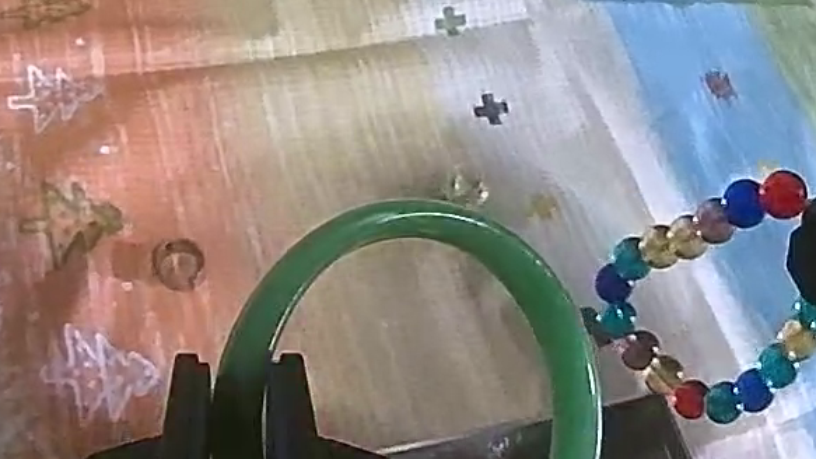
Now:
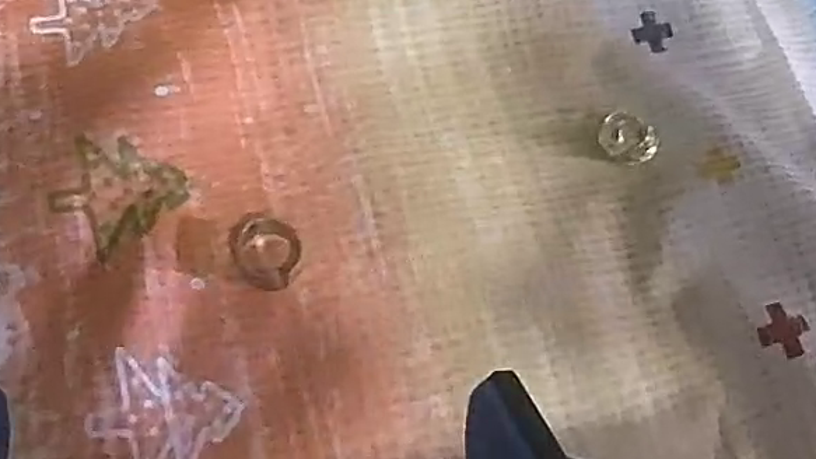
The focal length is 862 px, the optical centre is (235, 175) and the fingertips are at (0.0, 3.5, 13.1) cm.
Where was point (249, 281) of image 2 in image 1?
[165, 286]
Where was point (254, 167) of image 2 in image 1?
[171, 208]
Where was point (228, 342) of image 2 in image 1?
[149, 327]
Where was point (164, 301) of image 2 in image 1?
[102, 297]
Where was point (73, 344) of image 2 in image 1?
[34, 323]
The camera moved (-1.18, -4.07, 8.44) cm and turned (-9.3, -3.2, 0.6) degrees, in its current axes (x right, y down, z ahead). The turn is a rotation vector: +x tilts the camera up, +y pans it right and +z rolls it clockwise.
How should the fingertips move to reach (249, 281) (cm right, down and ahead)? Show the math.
Same point in image 1: (165, 286)
Lens distortion: small
With the camera's turn undone = (165, 286) rotated by (9.3, 3.2, -0.6) degrees = (214, 146)
Parallax in y = 146 − 281 = -135 px
Pixels from centre = 146 − 175 = -29 px
Depth = (focal length × move down − pixels from centre × move ahead) ÷ parallax = (862 × (-4.07) − (-29) × 8.44) ÷ (-135) = (-3508.34 − (-244.76)) ÷ (-135) = -3263.58 ÷ (-135) = 24.2 cm
Right of the camera = (x − centre x) × depth ÷ focal length = (249 − 235) × 24.2 ÷ 862 = 0.4 cm
Down from the camera = (y − centre y) × depth ÷ focal length = (281 − 175) × 24.2 ÷ 862 = 3.0 cm
From the fingertips = (right, down, depth) − fingertips = (0.4, 3.0, 24.2) − (0.0, 3.5, 13.1) = (0.4, -0.5, 11.1) cm
Between the fingers? no
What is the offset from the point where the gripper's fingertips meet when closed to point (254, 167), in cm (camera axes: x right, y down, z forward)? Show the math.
Same point in image 1: (171, 208)
Lens distortion: small
With the camera's turn undone = (171, 208) rotated by (9.3, 3.2, -0.6) degrees = (219, 68)
Parallax in y = 68 − 167 = -99 px
Pixels from centre = 68 − 175 = -107 px
Depth = (focal length × move down − pixels from centre × move ahead) ÷ parallax = (862 × (-4.07) − (-107) × 8.44) ÷ (-99) = (-3508.34 − (-903.08)) ÷ (-99) = -2605.26 ÷ (-99) = 26.3 cm
Right of the camera = (x − centre x) × depth ÷ focal length = (254 − 235) × 26.3 ÷ 862 = 0.6 cm
Down from the camera = (y − centre y) × depth ÷ focal length = (167 − 175) × 26.3 ÷ 862 = -0.2 cm
From the fingertips = (right, down, depth) − fingertips = (0.6, -0.2, 26.3) − (0.0, 3.5, 13.1) = (0.6, -3.7, 13.2) cm
Between the fingers? no
